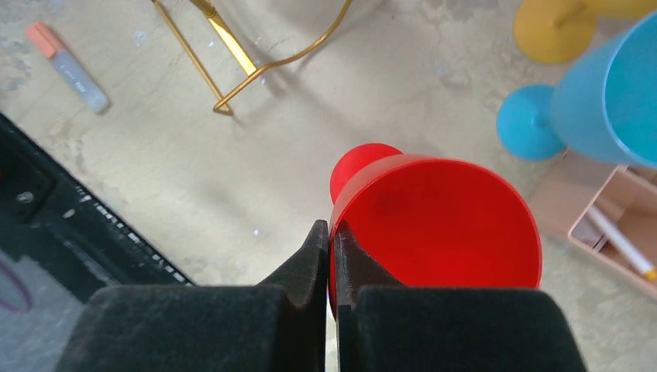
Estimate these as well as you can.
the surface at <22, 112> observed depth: 39.6 centimetres.
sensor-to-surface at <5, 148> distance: 39.3 centimetres.
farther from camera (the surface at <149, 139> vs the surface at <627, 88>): The surface at <149, 139>.
